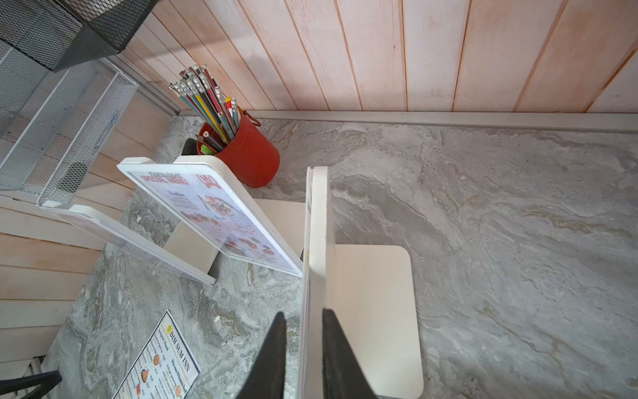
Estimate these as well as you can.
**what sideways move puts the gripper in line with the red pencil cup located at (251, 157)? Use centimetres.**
9.5 centimetres to the left.

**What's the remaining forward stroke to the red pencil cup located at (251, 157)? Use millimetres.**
Around 298 millimetres.

